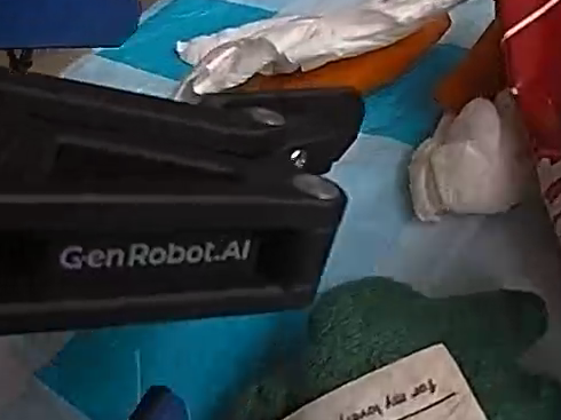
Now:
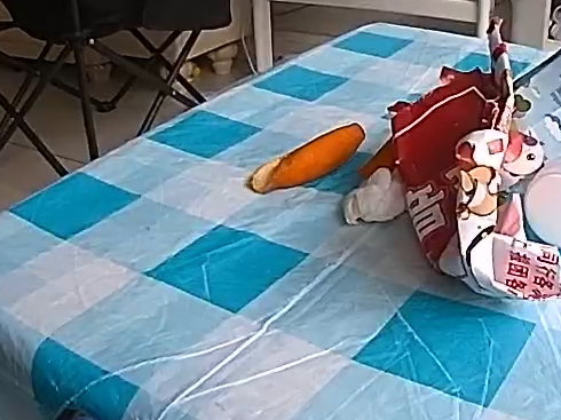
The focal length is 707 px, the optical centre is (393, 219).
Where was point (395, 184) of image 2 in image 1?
[511, 139]
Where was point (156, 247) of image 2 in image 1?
hidden
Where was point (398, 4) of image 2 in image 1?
out of view
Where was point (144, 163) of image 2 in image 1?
hidden
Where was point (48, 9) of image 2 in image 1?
out of view
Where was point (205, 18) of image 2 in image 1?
out of view
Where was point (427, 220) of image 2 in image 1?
out of view
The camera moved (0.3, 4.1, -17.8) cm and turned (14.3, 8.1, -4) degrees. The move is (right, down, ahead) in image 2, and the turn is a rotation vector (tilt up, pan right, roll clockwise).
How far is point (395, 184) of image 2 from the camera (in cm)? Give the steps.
Same point in image 1: (511, 139)
Lens distortion: small
Without the rotation = (511, 139) rotated by (-14.3, -8.1, 4) degrees = (409, 321)
Parallax in y = 321 − 184 = 137 px
Pixels from centre = 321 − 219 = 102 px
Depth = (focal length × move down − pixels from centre × move ahead) ÷ parallax = (707 × 4.1 − 102 × (-17.8)) ÷ 137 = (2898.7 − (-1815.6)) ÷ 137 = 4714.3 ÷ 137 = 34.4 cm
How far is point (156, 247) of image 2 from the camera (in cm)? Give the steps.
Same point in image 1: hidden, so can't triangulate
Depth ≈ 32.5 cm
